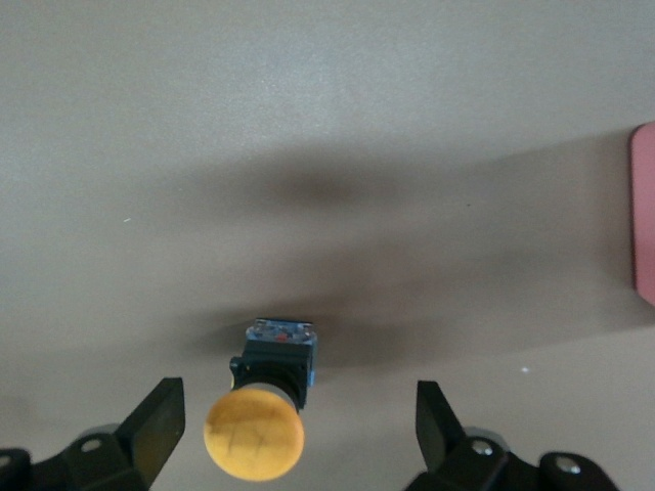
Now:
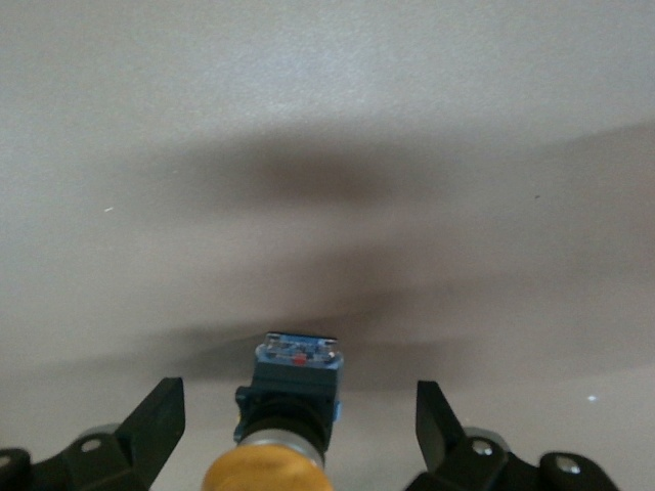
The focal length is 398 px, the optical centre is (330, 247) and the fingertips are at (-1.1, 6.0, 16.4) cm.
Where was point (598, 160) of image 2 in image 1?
[514, 175]
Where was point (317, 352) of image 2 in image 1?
[296, 332]
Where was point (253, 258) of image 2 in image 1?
[243, 257]
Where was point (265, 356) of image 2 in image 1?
[254, 335]
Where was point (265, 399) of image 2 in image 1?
[253, 366]
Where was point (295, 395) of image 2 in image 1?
[277, 363]
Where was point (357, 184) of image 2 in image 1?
[327, 197]
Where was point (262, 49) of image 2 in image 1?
[248, 94]
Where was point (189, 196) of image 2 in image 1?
[192, 209]
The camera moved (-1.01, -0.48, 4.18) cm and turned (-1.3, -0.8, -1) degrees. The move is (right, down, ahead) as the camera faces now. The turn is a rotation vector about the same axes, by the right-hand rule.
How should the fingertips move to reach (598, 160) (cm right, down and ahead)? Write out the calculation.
In image 1: (514, 175)
Lens distortion: small
Without the rotation = (514, 175) rotated by (1.3, 0.8, 1) degrees = (523, 168)
Disparity in x = 523 - 598 = -75 px
Pixels from centre = 523 - 330 = 193 px
Depth = (focal length * move right - pixels from centre * move ahead) / disparity = (398 * (-1.01) - 193 * 4.18) / (-75) = (-401.98 - 806.74) / (-75) = -1208.72 / (-75) = 16.1 cm
Right of the camera ≈ 11.0 cm
Down from the camera ≈ -3.6 cm
From the fingertips = (right, down, depth) - fingertips = (11.0, -3.6, 16.1) - (-1.1, 6.0, 16.4) = (12.1, -9.6, -0.3) cm
Would the fingertips close on that exact spot? no
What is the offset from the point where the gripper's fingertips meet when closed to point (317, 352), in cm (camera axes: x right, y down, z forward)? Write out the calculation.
In image 1: (296, 332)
Lens distortion: small
Without the rotation = (296, 332) rotated by (1.3, 0.8, 1) degrees = (300, 322)
Disparity in y = 322 - 352 = -30 px
Pixels from centre = 322 - 247 = 75 px
Depth = (focal length * move down - pixels from centre * move ahead) / disparity = (398 * (-0.48) - 75 * 4.18) / (-30) = (-191.04 - 313.5) / (-30) = -504.54 / (-30) = 16.8 cm
Right of the camera = (x - centre x) * depth / focal length = (317 - 330) * 16.8 / 398 = -0.5 cm
Down from the camera = (y - centre y) * depth / focal length = (352 - 247) * 16.8 / 398 = 4.4 cm
From the fingertips = (right, down, depth) - fingertips = (-0.5, 4.4, 16.8) - (-1.1, 6.0, 16.4) = (0.6, -1.6, 0.4) cm
Would the fingertips close on that exact spot? maybe
